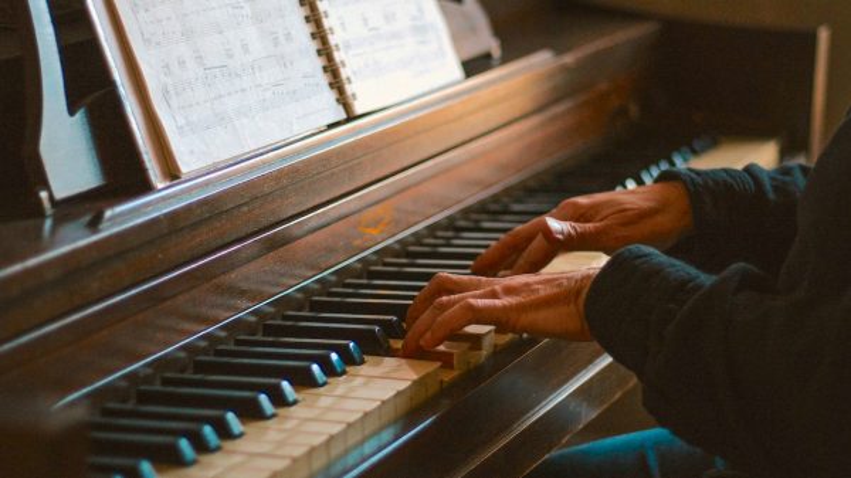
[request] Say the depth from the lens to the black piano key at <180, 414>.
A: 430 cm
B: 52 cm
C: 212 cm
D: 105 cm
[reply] D
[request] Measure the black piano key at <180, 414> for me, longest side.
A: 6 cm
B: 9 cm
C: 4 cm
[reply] B
